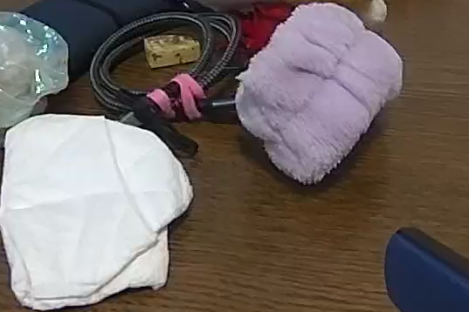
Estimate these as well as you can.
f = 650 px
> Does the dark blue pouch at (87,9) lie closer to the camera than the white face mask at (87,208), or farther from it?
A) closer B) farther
B
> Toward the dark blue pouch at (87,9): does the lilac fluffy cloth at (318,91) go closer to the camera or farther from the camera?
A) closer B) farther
B
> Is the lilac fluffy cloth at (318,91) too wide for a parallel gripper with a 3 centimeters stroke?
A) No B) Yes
B
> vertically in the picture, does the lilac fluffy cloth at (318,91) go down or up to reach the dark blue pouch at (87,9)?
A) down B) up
B
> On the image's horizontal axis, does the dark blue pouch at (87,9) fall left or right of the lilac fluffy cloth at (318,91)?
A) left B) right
A
